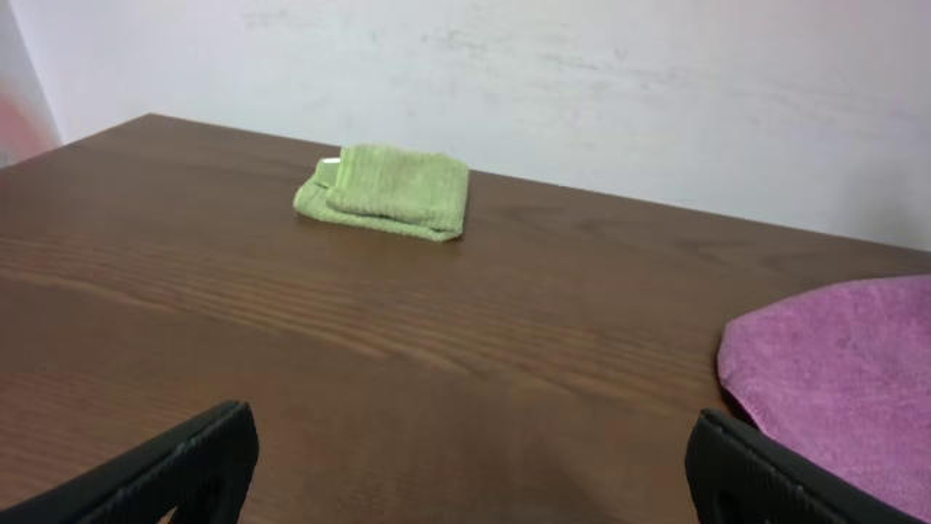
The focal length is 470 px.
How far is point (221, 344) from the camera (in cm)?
32.2
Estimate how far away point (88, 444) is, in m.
0.251
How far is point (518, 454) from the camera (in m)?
0.278
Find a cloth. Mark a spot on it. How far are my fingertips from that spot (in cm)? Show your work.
Where the fingertips would meet: at (464, 429), depth ≈ 9.5 cm
Cloth: at (393, 189), depth ≈ 48.2 cm
Forward = object depth - fingertip depth = 48.2 - 9.5 = 38.7 cm
Right of the fingertips ≈ -7.7 cm
Down from the fingertips ≈ -10.7 cm
Distance = √(forward² + right² + down²) = √(38.7² + (-7.7)² + (-10.7)²) = 40.9 cm
